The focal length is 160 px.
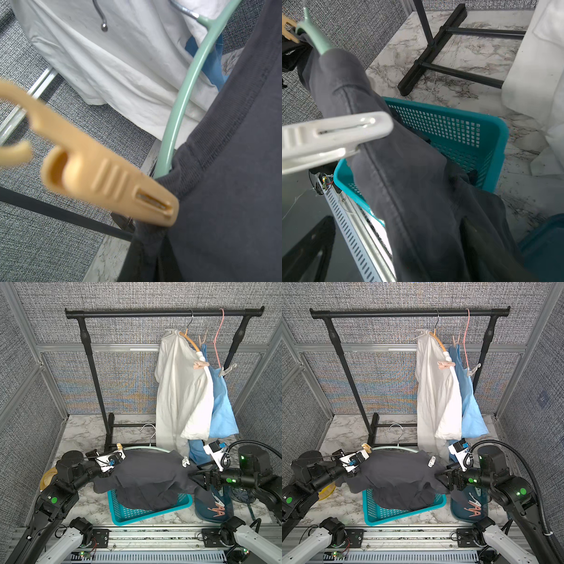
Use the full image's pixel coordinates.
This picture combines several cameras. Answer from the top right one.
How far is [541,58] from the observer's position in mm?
354

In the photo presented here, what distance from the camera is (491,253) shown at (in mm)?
73

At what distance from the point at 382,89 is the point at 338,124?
2.016ft

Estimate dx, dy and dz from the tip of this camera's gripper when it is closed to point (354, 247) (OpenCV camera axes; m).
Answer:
(-0.172, 0.222, 0.313)

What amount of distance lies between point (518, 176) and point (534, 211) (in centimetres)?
6.3

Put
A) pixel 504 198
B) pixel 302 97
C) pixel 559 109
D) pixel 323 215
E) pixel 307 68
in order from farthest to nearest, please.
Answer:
pixel 302 97 > pixel 323 215 > pixel 504 198 > pixel 559 109 > pixel 307 68

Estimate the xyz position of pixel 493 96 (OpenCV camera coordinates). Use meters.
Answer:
(0.183, -0.113, 0.460)

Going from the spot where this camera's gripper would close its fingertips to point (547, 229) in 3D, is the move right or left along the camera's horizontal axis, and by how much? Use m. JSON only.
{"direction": "right", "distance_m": 0.221}

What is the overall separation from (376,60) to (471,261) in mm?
817

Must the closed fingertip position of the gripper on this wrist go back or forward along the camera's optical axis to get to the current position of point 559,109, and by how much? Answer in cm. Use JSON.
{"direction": "forward", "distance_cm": 18.5}

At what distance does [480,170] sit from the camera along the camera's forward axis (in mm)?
382

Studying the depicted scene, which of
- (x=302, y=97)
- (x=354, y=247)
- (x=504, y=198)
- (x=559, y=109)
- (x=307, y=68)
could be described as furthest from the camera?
(x=302, y=97)

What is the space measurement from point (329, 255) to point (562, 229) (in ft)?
1.21

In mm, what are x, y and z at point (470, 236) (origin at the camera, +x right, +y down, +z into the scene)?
(24, 46, 88)

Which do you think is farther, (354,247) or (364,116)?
(354,247)

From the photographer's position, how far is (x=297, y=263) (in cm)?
5.6

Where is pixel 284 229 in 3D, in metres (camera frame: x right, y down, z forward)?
(-0.510, 0.307, 0.509)

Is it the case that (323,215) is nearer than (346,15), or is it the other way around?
(323,215)

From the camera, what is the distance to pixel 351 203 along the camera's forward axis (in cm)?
46.2

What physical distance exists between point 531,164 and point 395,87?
48.0 centimetres

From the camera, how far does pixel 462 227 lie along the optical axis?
0.327ft

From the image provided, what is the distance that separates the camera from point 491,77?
48.5 centimetres

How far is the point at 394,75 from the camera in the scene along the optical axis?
25.35 inches

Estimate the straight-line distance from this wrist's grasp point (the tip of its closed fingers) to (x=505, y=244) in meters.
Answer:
0.11

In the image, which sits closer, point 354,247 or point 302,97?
point 354,247

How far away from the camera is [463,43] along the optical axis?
1.891ft

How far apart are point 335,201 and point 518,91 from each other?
23.05 inches
